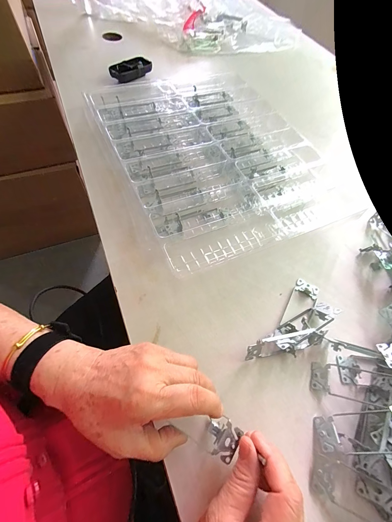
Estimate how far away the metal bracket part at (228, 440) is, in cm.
24.5
